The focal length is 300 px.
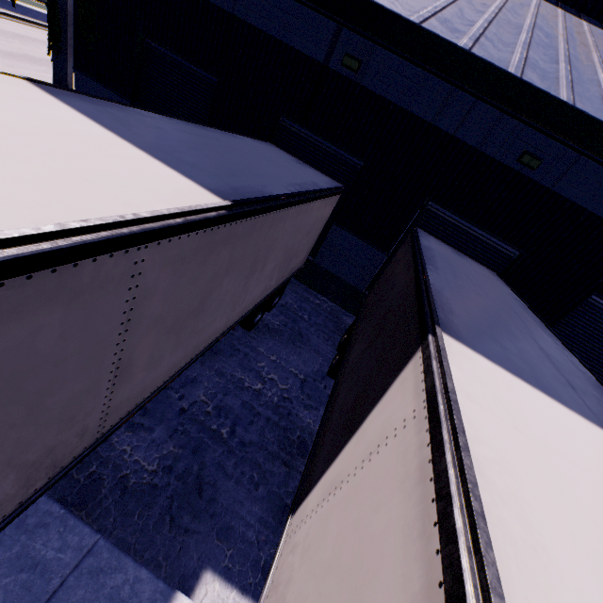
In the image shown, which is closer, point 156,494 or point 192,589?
point 192,589

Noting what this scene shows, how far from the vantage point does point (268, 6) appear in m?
7.78

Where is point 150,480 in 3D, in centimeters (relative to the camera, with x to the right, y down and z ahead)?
(-226, 266, 450)

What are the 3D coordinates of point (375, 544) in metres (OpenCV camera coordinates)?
(0.43, 1.42, 1.77)

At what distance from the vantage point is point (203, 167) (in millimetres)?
3652

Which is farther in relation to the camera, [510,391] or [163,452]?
[163,452]

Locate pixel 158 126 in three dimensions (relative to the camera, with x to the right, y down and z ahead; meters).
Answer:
(-2.02, -2.48, 4.27)

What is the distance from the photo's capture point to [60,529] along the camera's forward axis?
3.34 meters

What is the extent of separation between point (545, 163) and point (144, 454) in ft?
34.2

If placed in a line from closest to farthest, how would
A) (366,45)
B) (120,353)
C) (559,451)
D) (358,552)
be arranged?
(358,552) < (559,451) < (120,353) < (366,45)

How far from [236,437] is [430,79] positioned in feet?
30.1

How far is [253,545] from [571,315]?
32.7 feet

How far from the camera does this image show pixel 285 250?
20.7ft

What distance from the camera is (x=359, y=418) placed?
132 inches

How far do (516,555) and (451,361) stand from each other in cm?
136

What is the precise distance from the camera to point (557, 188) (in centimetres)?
738

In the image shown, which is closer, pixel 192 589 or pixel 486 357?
pixel 486 357

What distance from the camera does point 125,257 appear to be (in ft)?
6.77

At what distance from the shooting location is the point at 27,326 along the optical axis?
65.6 inches

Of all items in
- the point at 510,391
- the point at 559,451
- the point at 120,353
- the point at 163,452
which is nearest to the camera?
the point at 559,451

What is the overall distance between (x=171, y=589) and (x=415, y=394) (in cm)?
353

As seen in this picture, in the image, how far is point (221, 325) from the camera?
520 cm

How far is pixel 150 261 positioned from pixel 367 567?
8.11ft
